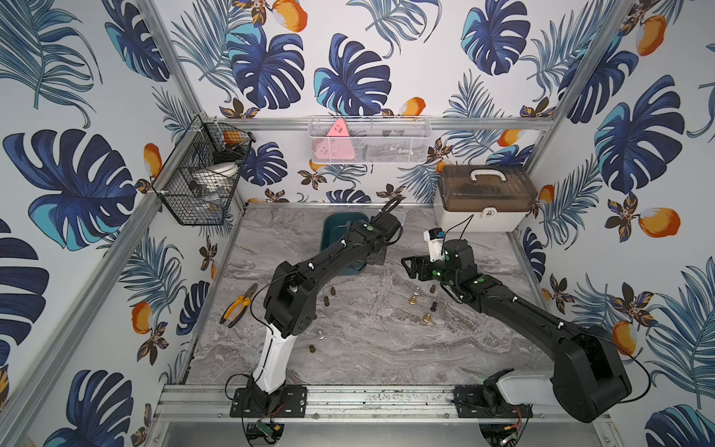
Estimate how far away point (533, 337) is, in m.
0.506
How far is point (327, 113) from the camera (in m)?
0.941
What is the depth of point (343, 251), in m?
0.603
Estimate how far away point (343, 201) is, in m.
1.278
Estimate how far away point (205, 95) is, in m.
0.886
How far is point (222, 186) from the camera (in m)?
0.844
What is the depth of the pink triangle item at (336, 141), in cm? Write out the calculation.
Real size ≈ 12.6 cm
Opposite edges: (336, 121), (336, 161)
Size in pixels = 161 - 121 = 40 px
Focal length ≈ 280 px
Depth = focal length · real size / size in pixels = 280 · 12.6 / 40 = 88.2 cm
